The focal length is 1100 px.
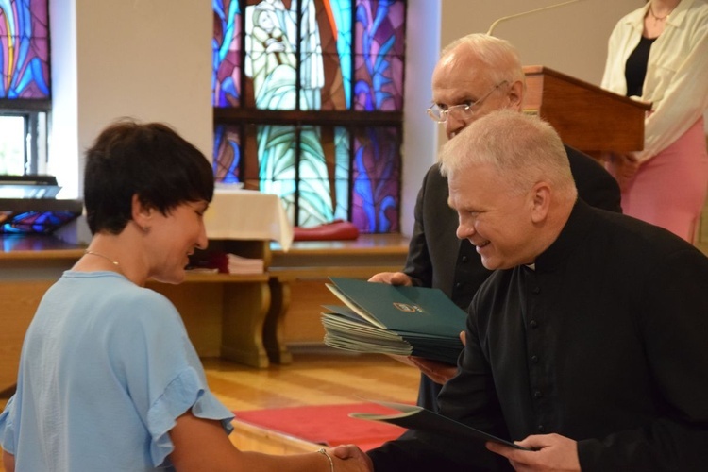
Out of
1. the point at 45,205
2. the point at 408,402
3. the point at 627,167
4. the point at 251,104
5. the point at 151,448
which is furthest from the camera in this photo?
the point at 251,104

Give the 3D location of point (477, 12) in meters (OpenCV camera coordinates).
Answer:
(0.86, -1.56, 7.67)

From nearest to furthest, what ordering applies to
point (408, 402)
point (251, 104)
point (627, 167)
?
point (627, 167)
point (408, 402)
point (251, 104)

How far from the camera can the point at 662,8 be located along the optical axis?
462 cm

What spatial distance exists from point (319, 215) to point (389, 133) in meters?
0.81

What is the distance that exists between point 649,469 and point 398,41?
654 cm

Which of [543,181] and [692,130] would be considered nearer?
[543,181]

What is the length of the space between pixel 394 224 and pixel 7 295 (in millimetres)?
3111

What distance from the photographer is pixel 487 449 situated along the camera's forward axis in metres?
2.32

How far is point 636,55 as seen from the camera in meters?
4.71

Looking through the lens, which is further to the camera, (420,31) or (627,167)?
(420,31)

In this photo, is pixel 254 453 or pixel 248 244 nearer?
pixel 254 453

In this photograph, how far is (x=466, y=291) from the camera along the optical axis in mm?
3014

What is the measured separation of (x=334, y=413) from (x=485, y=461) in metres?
3.21

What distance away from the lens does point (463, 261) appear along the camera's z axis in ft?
9.88

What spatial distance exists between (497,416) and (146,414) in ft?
2.77

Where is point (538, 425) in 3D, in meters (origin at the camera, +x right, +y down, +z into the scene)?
(0.36, 0.37, 2.15)

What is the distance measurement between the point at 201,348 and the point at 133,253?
5.30 metres

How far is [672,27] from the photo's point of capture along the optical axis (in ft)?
14.9

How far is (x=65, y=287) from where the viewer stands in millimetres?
1938

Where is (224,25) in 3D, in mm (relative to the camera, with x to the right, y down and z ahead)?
(-918, -1485, 7781)

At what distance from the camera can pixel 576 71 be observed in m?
7.88

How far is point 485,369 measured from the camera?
2.33 meters
